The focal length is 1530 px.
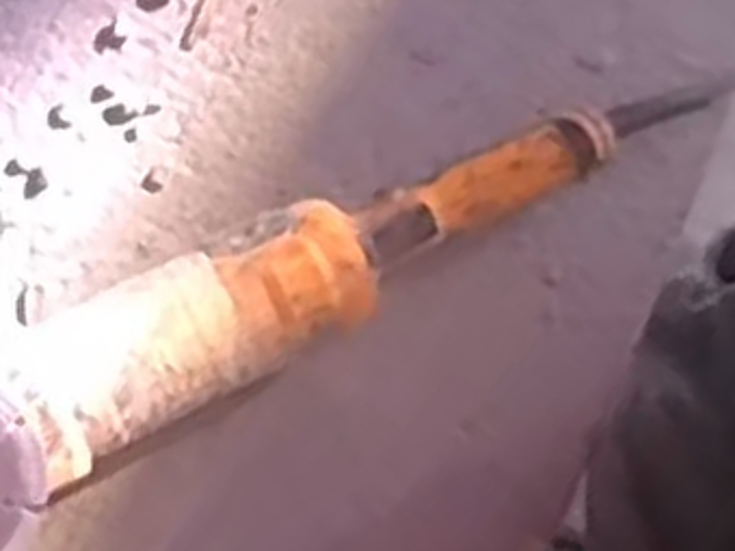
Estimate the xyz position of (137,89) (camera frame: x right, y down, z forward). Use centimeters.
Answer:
(-11.3, -9.1, 74.4)

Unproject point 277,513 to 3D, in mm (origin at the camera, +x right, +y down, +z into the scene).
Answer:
(-43, 113, 727)

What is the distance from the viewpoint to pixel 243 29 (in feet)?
2.479

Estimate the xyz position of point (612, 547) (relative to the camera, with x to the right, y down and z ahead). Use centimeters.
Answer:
(10.0, 11.2, 64.8)

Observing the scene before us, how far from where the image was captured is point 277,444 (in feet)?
2.390

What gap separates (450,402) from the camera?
28.90 inches

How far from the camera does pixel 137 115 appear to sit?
0.740m

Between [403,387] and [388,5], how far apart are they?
0.624 ft

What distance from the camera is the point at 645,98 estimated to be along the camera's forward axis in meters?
0.770

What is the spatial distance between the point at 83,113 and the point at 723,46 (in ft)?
1.037

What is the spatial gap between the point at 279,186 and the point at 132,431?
14.9cm

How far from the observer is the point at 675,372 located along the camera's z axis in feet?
4.426

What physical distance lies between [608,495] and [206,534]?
188 mm

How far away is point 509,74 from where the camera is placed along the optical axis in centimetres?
76.7

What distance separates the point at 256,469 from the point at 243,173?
14.3 centimetres

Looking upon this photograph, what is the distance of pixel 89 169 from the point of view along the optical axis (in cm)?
73.4

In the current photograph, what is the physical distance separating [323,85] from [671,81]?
6.70 inches

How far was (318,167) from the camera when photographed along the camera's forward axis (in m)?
0.746
